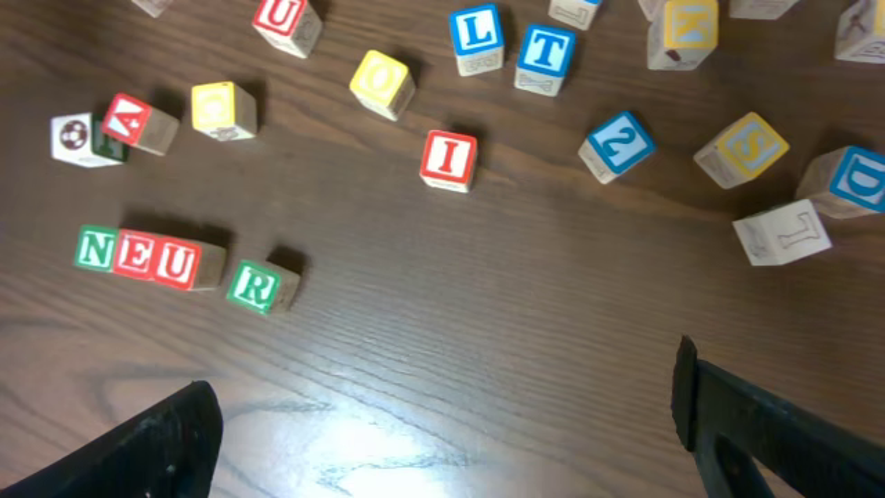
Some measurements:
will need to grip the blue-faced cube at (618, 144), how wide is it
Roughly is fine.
4 centimeters.
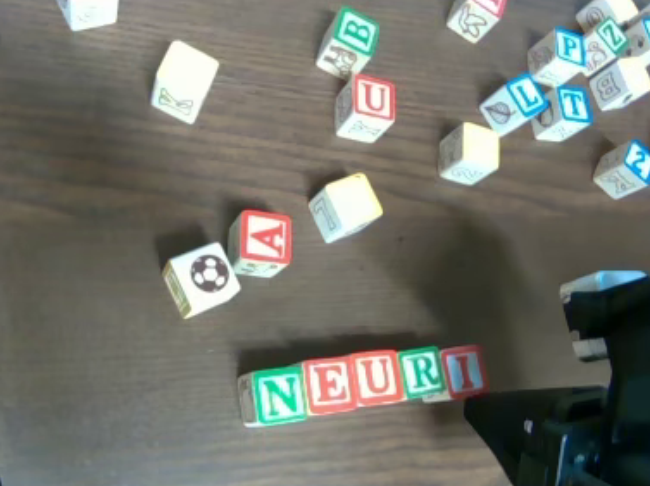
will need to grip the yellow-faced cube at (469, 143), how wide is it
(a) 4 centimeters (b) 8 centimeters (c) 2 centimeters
(a) 4 centimeters
